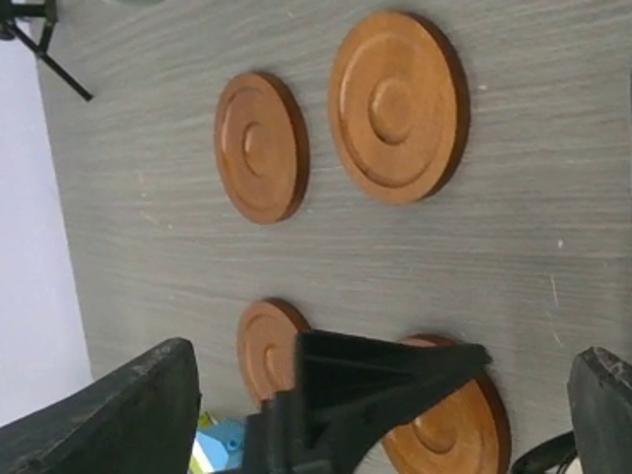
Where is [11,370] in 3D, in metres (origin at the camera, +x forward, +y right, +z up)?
(0.996, -0.389, -0.173)

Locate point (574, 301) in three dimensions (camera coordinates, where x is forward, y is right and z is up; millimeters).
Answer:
(360, 130, -32)

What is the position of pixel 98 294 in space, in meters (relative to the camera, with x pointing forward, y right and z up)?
(0.906, -0.253, -0.069)

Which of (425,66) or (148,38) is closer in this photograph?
(425,66)

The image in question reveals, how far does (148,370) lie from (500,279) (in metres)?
0.301

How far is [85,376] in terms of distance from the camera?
1053 millimetres

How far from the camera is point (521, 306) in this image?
15.27 inches

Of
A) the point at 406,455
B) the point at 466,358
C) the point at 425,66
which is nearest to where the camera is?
the point at 466,358

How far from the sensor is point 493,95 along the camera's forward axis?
38.1 centimetres

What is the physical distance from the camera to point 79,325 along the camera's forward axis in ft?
3.424

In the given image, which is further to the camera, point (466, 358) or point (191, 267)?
point (191, 267)

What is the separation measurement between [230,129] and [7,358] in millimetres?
582

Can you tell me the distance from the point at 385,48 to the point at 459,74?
5.4 cm

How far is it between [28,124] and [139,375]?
941 millimetres

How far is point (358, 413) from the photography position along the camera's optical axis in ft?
0.806

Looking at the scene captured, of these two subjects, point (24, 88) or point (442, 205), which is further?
point (24, 88)

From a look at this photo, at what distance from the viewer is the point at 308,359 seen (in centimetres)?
29.0

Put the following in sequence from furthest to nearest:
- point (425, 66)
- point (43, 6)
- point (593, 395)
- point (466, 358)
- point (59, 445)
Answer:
point (43, 6) → point (425, 66) → point (466, 358) → point (593, 395) → point (59, 445)

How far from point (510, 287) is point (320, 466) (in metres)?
0.207

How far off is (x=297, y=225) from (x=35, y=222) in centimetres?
57.3

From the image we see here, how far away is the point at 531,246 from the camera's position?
1.233ft

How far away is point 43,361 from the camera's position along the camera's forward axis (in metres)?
1.018

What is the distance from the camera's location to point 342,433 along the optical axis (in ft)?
0.768
